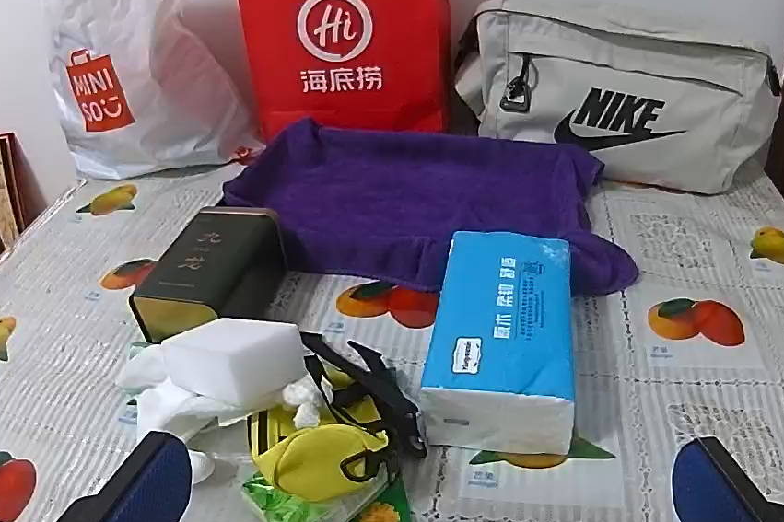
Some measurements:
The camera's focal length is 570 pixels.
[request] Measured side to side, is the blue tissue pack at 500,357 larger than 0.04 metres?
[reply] Yes
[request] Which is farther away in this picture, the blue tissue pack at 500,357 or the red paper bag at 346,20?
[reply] The red paper bag
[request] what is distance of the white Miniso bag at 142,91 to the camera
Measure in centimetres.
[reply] 54.7 centimetres
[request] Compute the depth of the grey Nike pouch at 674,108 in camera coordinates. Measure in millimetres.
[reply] 544 millimetres
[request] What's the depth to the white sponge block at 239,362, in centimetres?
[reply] 27.6 centimetres
